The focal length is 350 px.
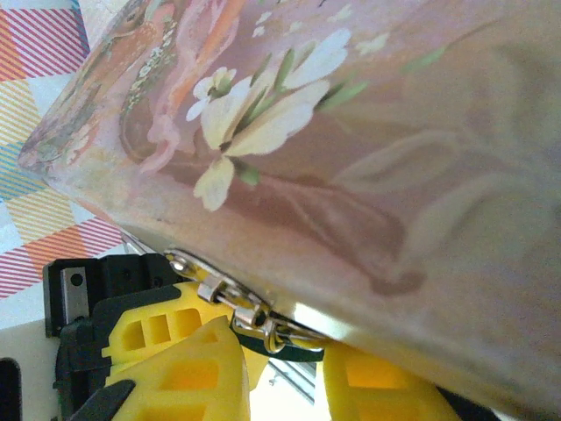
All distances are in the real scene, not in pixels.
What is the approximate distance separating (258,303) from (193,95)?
0.08m

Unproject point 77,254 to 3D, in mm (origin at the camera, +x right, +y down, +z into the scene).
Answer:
(-387, 84, 666)

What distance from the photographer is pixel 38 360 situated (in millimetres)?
147

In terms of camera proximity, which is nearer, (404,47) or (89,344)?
(404,47)

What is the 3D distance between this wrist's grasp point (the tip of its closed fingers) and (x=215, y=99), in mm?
78

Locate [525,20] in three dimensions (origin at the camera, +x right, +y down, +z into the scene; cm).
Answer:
(4.7, -3.6, 6.5)

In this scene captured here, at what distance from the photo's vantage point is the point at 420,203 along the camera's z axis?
0.06 m

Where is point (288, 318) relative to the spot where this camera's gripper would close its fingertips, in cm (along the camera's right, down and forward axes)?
(0.1, -1.0, -1.3)

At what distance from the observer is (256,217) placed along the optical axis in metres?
0.08

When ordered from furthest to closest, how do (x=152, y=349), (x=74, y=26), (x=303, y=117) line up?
(x=74, y=26) → (x=152, y=349) → (x=303, y=117)

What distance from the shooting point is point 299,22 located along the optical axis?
0.11m

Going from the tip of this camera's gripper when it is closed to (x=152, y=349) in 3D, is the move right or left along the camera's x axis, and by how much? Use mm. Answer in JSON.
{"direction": "left", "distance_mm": 50}

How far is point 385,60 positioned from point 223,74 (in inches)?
2.32

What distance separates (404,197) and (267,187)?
0.03 m

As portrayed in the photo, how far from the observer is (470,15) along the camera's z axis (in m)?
0.07

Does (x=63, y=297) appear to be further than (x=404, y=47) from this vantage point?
Yes

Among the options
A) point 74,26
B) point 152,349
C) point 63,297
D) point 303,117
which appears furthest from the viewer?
point 74,26

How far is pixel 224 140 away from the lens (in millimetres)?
99

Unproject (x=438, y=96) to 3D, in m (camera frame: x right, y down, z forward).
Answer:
(0.032, -0.023, 0.068)

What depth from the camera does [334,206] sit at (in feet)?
0.23

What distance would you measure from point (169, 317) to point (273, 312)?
2.75 inches

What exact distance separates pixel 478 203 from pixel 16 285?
0.75 m

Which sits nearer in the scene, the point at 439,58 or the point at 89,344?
the point at 439,58

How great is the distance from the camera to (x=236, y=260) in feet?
0.25

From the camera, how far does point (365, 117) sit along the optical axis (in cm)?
7.6

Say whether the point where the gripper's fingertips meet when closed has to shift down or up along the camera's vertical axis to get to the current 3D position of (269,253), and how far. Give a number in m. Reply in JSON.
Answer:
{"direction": "up", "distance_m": 0.026}
